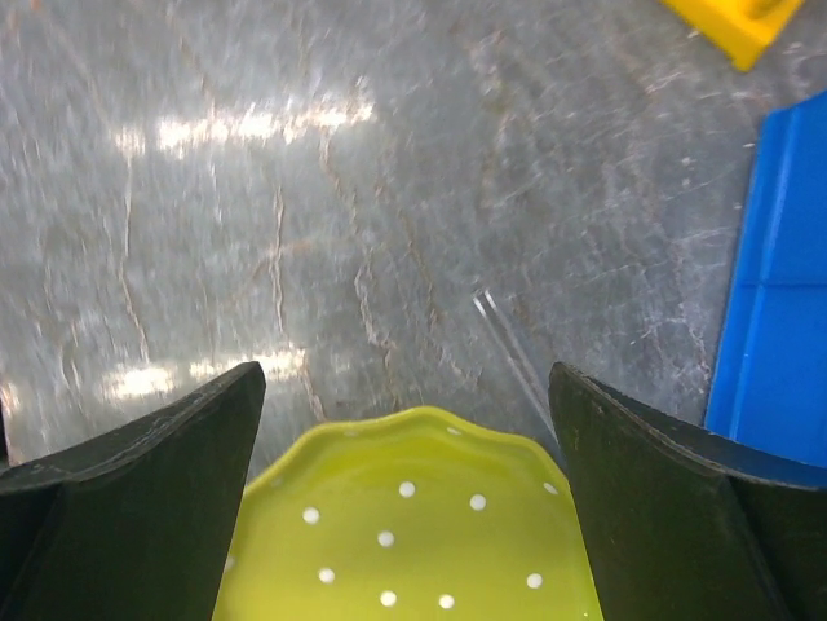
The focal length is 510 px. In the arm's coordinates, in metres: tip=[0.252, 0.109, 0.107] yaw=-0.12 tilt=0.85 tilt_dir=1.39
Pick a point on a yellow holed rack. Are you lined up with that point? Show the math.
Yellow holed rack: pixel (742, 26)
Where the gripper would land if lowered straight down: (392, 351)
Offset right in the image ≈ 0.162 m
Offset up in the image ≈ 0.150 m
Image right, in the arm's axes = (cos(yaw), sin(yaw)) = (cos(-0.12), sin(-0.12)) = (0.993, -0.120)
Image up, in the arm's axes = (-sin(yaw), cos(yaw)) = (0.120, 0.993)
Move = offset right × image right + offset up × image up = 0.162 × (0.993, -0.120) + 0.150 × (0.120, 0.993) = (0.179, 0.130) m
New position = tip + move = (0.252, 0.109) + (0.179, 0.130) = (0.431, 0.239) m
Length of the move = √(0.179² + 0.130²) = 0.221 m
Lined up (within 0.02 m)? 0.221 ≥ 0.02, so no
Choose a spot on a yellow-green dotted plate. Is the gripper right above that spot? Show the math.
Yellow-green dotted plate: pixel (418, 514)
Where the gripper would land if lowered straight down: (392, 351)
Offset right in the image ≈ 0.011 m
Offset up in the image ≈ -0.077 m
Image right, in the arm's axes = (cos(yaw), sin(yaw)) = (cos(-0.12), sin(-0.12)) = (0.993, -0.120)
Image up, in the arm's axes = (-sin(yaw), cos(yaw)) = (0.120, 0.993)
Move = offset right × image right + offset up × image up = 0.011 × (0.993, -0.120) + (-0.077) × (0.120, 0.993) = (0.002, -0.078) m
New position = tip + move = (0.252, 0.109) + (0.002, -0.078) = (0.254, 0.031) m
Length of the move = √(0.002² + (-0.078)²) = 0.078 m
Lined up (within 0.02 m)? 0.078 ≥ 0.02, so no
